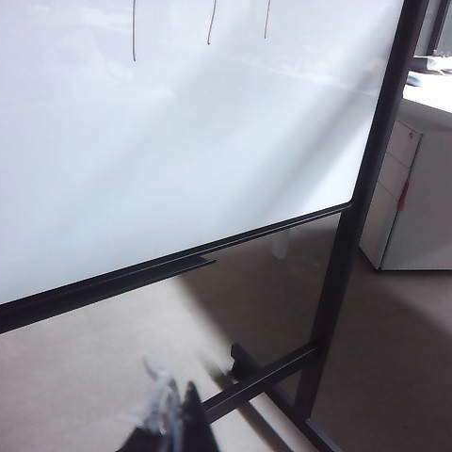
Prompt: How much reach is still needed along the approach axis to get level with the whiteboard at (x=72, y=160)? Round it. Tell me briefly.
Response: 32 centimeters ahead.

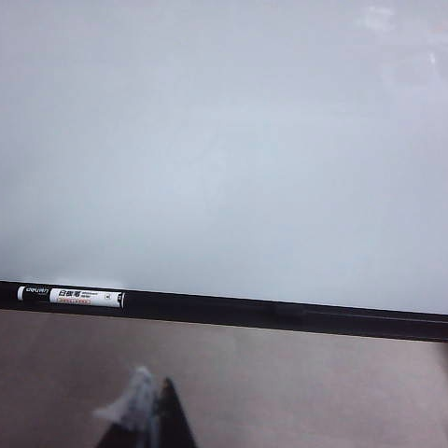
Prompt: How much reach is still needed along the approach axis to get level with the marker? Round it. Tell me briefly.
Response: 28 centimeters ahead.

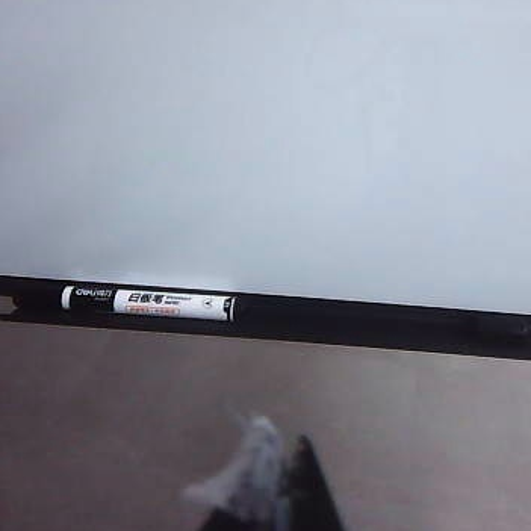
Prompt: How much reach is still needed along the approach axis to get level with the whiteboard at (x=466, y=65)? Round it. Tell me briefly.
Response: 29 centimeters ahead.

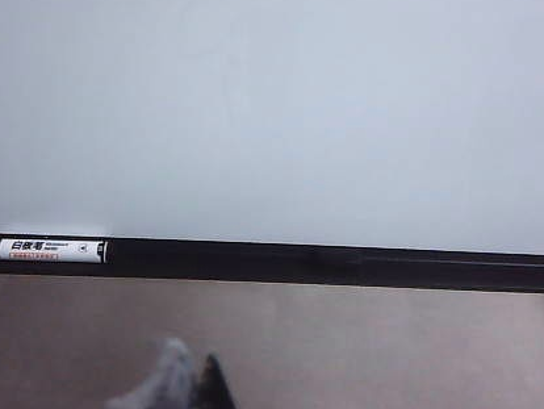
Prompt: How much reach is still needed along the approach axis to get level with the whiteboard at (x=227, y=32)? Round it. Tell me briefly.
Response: 30 centimeters ahead.

